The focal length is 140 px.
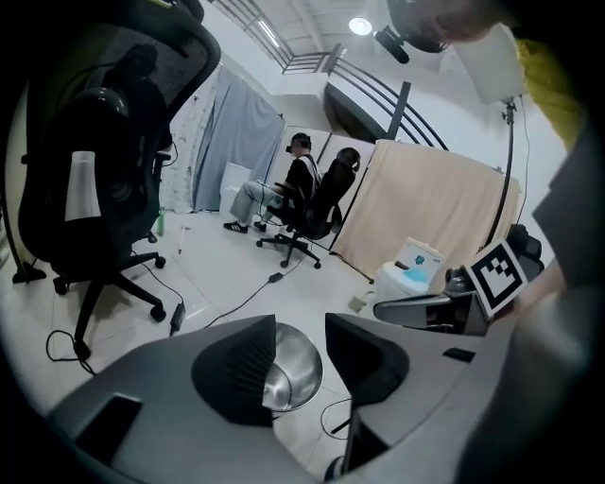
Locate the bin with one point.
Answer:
(295, 367)

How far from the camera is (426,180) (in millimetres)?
1218

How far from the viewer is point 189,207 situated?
1.41 metres

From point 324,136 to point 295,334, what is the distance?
2517mm

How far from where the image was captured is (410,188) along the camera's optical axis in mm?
1353

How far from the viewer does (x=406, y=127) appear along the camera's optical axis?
5.050 ft

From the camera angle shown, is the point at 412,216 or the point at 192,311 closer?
the point at 192,311

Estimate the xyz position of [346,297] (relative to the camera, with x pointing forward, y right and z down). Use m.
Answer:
(1.131, 0.368, 0.463)

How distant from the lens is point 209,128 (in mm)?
1148

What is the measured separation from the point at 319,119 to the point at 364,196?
2.29 metres

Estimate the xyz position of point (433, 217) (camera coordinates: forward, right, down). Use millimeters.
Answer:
(1189, 1382, -261)

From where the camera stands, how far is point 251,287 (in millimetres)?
851

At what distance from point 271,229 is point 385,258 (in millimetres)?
1550

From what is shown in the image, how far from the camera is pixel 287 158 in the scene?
2.20 meters

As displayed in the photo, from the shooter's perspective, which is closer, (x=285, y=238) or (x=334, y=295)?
(x=334, y=295)

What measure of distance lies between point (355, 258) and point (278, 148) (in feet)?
7.28

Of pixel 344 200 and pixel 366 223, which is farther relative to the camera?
pixel 344 200

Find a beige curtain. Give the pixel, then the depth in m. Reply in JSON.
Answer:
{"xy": [425, 209], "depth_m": 1.246}

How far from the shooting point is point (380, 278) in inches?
30.29
